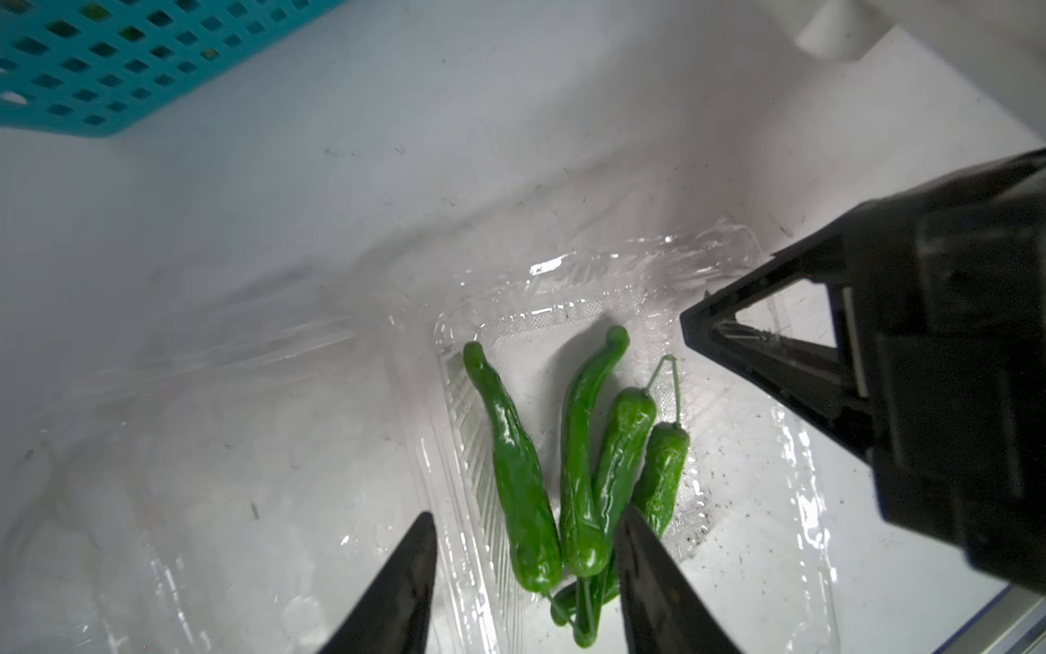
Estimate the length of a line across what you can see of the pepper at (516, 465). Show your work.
Real span ≈ 1.9 cm
Opposite edges: (494, 471), (538, 461)
Span in the image = √((538 - 494)² + (471 - 461)²) = 45 px
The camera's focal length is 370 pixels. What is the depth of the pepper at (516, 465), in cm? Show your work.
Distance from the camera = focal length × real span / span in the image = 370 × 1.9 / 45 = 15.6 cm
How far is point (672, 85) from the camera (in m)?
0.176
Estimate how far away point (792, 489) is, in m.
0.190
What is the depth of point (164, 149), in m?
0.164
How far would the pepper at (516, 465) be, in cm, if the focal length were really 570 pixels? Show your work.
Distance from the camera = focal length × real span / span in the image = 570 × 1.9 / 45 = 24.1 cm
